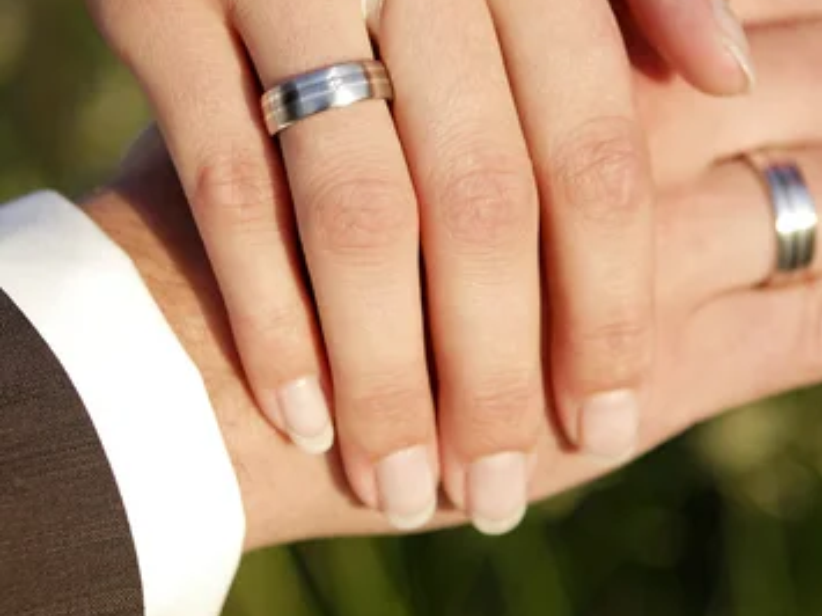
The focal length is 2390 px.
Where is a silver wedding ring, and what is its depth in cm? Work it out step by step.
Position in the image: (325, 91)
Opposite edges: (262, 112), (387, 72)
Apparent size = √((387 - 262)² + (112 - 72)²) = 131 px
Actual size ≈ 1.9 cm
Depth = focal length × actual size / apparent size = 2390 × 1.9 / 131 = 34.7 cm
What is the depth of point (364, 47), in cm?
35.1
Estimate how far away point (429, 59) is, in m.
0.35
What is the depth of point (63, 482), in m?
0.33
